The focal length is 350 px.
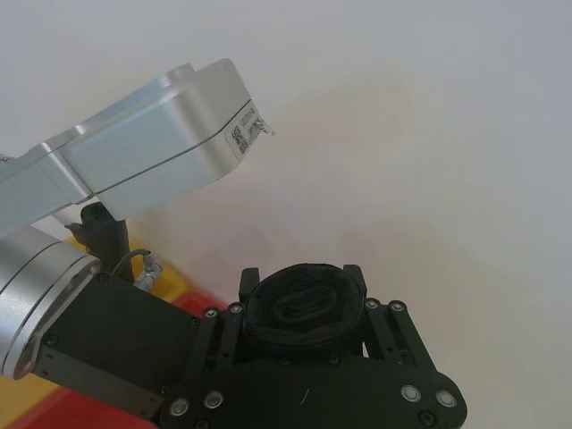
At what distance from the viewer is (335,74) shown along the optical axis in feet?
0.724

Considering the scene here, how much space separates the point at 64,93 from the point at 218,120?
441mm

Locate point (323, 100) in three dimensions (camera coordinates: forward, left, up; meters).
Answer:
(0.232, -0.024, 0.076)

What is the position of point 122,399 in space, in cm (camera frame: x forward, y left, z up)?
(14.3, 6.8, -7.7)

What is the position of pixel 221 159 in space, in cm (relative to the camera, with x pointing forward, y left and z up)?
(8.2, 1.5, 1.3)

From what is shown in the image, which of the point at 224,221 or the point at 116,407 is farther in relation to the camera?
the point at 224,221

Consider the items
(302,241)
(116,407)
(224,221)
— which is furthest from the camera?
(224,221)

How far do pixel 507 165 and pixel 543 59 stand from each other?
5.3 centimetres

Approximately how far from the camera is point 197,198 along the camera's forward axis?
1.180ft

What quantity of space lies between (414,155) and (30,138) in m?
0.575

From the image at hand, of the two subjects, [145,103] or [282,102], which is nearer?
[145,103]

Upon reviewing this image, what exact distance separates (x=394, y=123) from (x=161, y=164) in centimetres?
16.7

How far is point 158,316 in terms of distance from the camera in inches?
6.41

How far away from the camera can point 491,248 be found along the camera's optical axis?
0.212m

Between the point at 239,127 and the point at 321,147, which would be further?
the point at 321,147

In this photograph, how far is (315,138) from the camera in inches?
9.80

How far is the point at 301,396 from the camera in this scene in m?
0.101

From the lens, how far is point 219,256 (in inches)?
14.93

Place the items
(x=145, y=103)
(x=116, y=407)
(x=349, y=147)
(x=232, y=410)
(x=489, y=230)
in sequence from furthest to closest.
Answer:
1. (x=349, y=147)
2. (x=489, y=230)
3. (x=116, y=407)
4. (x=232, y=410)
5. (x=145, y=103)

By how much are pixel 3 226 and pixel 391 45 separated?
19.7 centimetres

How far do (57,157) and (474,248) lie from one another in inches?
8.69

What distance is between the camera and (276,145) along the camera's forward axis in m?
0.272

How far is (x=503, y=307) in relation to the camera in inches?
8.80
